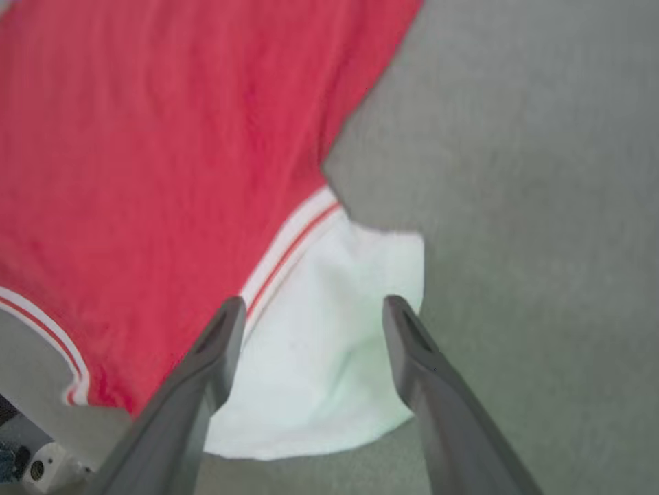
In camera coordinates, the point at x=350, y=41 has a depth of 236 mm.
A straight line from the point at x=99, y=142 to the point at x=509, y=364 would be 322 mm long.
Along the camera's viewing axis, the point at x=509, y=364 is 202 mm out.
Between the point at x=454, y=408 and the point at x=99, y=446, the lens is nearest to the point at x=454, y=408.
